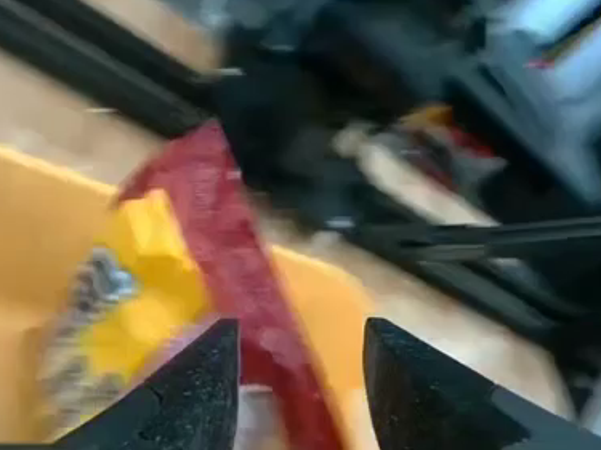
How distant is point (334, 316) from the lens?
0.246 m

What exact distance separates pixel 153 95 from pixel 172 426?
12.67 inches

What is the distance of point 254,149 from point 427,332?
0.660 feet

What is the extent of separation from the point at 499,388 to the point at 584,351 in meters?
0.527

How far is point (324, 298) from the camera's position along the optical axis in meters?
0.246

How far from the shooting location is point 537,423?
65mm

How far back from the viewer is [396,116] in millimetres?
331

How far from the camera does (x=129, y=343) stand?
13.1 cm

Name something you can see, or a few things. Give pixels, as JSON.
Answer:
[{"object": "dark red packet", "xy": [234, 300]}]

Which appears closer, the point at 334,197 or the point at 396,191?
the point at 334,197

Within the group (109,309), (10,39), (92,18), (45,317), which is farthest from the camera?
(92,18)

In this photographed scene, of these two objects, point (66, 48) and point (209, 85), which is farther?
point (209, 85)

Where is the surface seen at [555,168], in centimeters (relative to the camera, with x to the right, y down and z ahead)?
(37.3, -8.2, 80.6)

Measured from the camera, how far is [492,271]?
528 mm

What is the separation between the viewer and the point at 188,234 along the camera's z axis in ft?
0.437

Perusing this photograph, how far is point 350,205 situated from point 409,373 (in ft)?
1.087

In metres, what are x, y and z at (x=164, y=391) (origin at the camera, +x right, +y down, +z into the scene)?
(-0.019, 0.023, 0.069)

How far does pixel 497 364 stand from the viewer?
467 millimetres
